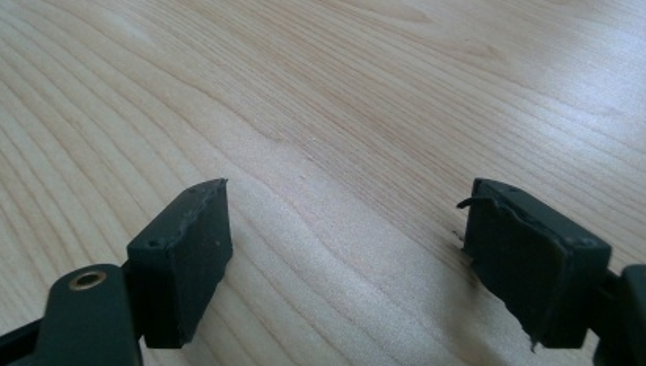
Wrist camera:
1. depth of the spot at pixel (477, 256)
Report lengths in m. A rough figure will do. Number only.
0.09
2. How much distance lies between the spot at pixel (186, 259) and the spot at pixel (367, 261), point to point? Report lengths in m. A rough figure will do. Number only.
0.05
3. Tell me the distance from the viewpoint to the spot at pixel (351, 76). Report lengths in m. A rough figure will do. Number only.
0.14
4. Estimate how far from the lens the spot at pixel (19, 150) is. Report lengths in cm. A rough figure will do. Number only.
12
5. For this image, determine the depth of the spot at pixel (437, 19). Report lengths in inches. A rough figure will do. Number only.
6
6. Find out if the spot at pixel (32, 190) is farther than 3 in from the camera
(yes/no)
yes
